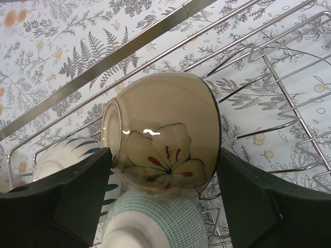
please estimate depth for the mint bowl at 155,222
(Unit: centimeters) 16.8 cm
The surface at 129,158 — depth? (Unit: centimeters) 13.2 cm
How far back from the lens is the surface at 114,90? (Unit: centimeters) 29.6 cm
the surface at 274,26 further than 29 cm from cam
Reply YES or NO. NO
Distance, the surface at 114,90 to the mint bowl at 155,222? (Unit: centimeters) 19.6 cm
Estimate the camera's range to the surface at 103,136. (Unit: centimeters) 16.0 cm
